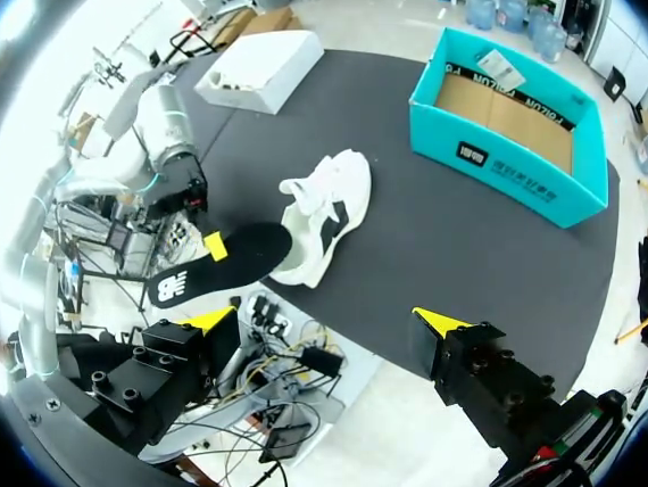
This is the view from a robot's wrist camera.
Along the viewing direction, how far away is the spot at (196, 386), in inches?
About 2.8 in.
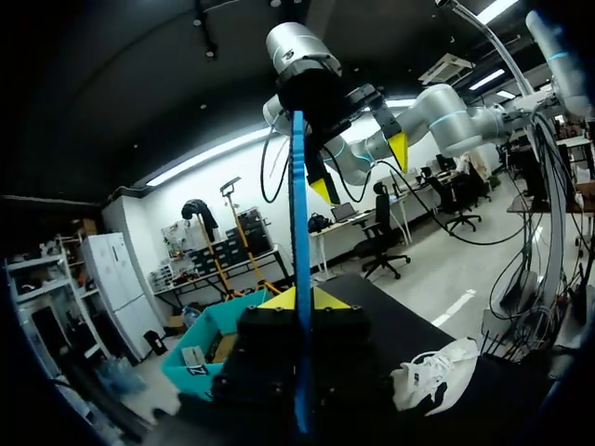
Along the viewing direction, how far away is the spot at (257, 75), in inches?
About 96.5 in.
